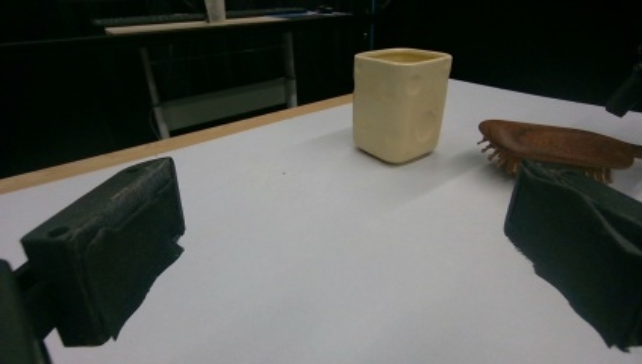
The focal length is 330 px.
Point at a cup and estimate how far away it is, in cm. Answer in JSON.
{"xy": [402, 75], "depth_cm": 31.4}
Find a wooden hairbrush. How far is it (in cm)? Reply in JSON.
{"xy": [582, 149], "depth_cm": 31.1}
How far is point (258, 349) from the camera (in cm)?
18.2
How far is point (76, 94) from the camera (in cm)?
137.5
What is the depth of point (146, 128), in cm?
166.9
